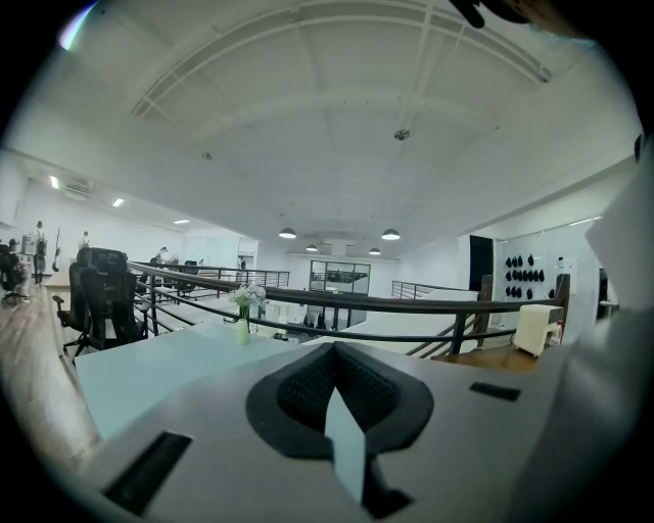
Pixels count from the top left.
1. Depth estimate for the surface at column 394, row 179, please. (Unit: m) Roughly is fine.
3.12m
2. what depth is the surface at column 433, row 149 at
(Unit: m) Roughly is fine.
2.08m
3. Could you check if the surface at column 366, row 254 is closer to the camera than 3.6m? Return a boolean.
false
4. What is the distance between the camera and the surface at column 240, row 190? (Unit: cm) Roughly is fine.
350cm
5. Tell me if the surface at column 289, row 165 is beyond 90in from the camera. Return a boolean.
true
